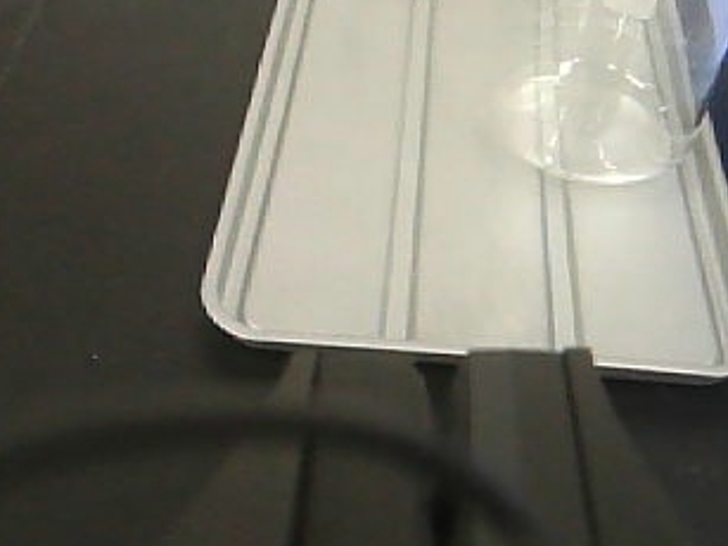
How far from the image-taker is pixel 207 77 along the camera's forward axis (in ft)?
1.253

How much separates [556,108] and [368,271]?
75 mm

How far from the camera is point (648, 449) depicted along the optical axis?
28.0 centimetres

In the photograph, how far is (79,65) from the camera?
382 mm

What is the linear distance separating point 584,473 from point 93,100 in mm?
304

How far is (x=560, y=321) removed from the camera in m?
0.306

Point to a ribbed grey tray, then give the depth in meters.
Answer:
(394, 174), 0.347 meters

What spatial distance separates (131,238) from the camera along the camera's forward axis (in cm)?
32.4

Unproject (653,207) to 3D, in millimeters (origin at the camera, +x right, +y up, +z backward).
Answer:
(85, 19, -339)

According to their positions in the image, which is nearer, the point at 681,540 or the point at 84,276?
the point at 681,540

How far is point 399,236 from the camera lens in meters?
0.327

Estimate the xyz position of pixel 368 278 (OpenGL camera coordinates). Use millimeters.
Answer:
(1, -2, -314)

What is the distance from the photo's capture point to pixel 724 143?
36.7 cm

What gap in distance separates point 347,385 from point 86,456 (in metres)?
0.159

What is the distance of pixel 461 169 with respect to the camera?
0.350 meters

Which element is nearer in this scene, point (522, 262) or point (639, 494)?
point (639, 494)

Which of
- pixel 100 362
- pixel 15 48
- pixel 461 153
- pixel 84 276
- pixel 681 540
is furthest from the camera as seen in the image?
pixel 15 48

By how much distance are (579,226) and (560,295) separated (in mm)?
29
